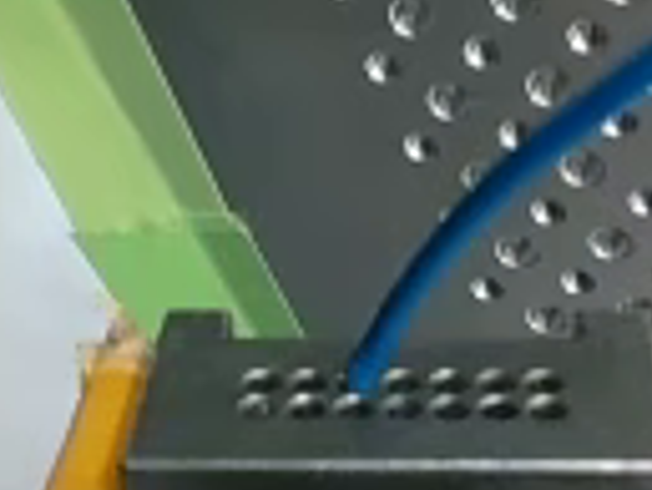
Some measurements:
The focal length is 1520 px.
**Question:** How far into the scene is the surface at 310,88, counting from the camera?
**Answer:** Roughly 292 mm from the viewpoint.

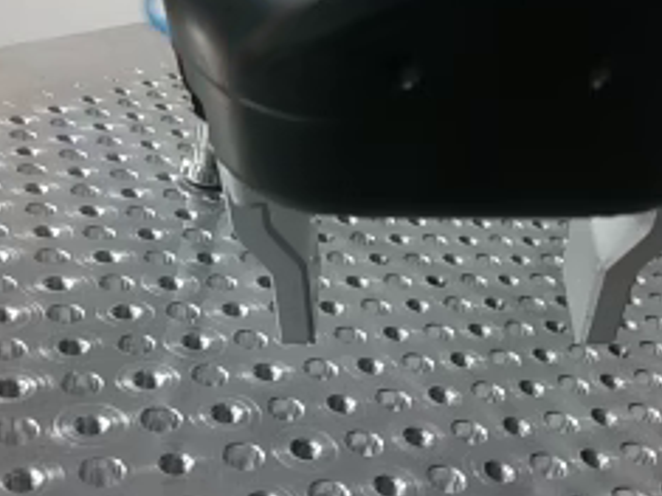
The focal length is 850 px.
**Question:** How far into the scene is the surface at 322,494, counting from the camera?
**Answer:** Roughly 175 mm from the viewpoint.

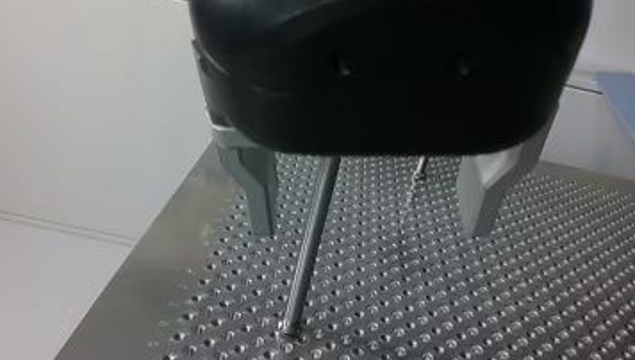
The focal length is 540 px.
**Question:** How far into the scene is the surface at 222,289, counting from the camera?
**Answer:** Roughly 405 mm from the viewpoint.

